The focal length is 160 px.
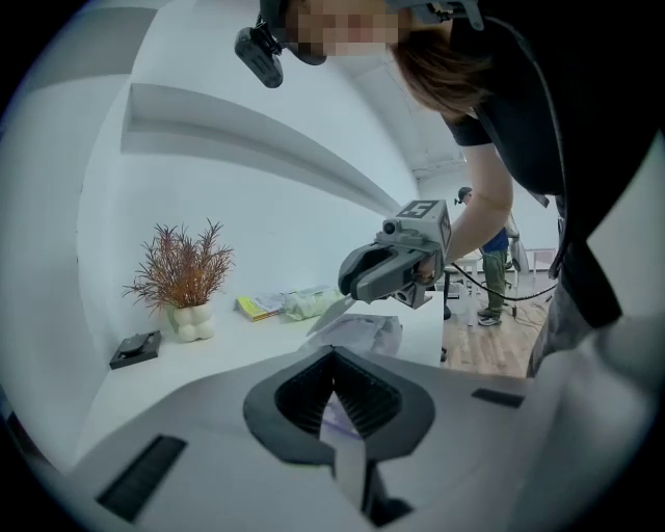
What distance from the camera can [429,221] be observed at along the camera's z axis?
174 mm

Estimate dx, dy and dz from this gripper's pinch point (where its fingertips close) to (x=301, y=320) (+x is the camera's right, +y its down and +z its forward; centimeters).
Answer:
(-8.5, 8.1, 27.2)

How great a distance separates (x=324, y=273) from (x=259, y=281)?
400mm

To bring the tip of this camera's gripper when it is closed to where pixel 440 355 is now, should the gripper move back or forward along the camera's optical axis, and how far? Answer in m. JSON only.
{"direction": "forward", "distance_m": 0.077}

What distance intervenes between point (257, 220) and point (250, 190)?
131 mm

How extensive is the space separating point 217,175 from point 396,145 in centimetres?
301.8

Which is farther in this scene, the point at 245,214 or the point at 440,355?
the point at 245,214

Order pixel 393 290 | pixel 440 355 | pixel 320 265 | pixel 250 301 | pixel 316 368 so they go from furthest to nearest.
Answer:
1. pixel 320 265
2. pixel 250 301
3. pixel 440 355
4. pixel 393 290
5. pixel 316 368

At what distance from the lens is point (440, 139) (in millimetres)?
2349

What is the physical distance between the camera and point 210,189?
44.1cm

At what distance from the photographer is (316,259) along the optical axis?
86.1 cm

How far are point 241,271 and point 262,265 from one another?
9.1cm

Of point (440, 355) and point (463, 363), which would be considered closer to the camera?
point (440, 355)

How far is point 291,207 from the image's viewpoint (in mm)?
733

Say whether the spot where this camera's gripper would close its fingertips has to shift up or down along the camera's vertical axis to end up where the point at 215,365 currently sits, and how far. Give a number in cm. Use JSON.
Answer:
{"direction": "down", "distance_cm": 11.2}

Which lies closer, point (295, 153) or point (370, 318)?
point (370, 318)

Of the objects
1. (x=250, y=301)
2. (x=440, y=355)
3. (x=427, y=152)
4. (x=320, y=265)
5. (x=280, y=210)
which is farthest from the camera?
(x=427, y=152)

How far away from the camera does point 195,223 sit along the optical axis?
41.1 cm

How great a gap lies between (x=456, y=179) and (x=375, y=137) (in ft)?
11.18

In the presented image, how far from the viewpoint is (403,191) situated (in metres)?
2.14

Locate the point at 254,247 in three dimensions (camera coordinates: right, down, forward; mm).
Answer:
(-310, -80, 582)

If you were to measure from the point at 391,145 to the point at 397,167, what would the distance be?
353 millimetres

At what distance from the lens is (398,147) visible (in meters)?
2.42

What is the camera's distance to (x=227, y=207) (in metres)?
0.49

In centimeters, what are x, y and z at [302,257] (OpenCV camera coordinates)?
(-14.9, -5.4, 78.4)

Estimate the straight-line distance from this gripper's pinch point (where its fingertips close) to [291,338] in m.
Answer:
0.23

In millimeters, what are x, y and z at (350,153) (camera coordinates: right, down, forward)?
(124, -771, 912)
